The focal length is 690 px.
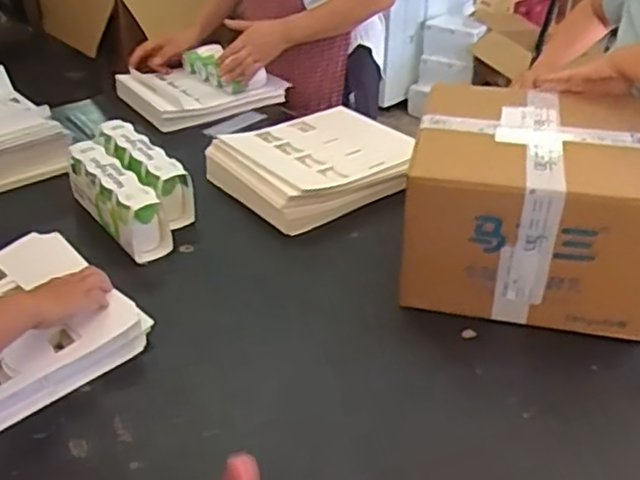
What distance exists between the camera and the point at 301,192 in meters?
1.127

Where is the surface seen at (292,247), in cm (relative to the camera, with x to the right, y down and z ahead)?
(-4.5, 1.2, 112.6)

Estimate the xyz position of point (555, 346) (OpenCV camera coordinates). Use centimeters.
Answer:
(30.2, 13.6, 90.9)

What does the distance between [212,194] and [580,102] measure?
63.6 cm

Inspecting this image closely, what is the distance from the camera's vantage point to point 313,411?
0.859 metres

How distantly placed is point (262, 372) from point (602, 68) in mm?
647

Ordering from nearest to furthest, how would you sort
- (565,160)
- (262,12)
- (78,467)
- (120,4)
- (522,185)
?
(78,467) < (522,185) < (565,160) < (262,12) < (120,4)

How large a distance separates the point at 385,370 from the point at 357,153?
18.93 inches

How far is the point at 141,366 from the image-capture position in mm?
877

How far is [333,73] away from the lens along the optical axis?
1579 millimetres

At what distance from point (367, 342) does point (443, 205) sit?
0.688 feet

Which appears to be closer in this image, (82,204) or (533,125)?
(533,125)

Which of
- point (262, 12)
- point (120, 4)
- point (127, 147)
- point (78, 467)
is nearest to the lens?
point (78, 467)

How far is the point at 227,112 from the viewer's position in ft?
4.918

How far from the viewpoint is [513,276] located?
0.908 m

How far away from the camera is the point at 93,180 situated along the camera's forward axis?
43.82 inches

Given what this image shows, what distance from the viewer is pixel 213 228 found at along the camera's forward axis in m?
1.171

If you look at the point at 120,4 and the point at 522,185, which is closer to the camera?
the point at 522,185

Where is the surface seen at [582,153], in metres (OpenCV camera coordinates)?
(0.347, -0.115, 0.937)

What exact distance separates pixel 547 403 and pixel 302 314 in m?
0.340

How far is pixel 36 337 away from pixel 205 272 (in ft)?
0.937

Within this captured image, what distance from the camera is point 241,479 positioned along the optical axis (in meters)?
0.348

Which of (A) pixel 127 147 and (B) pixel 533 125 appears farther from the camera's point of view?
(A) pixel 127 147
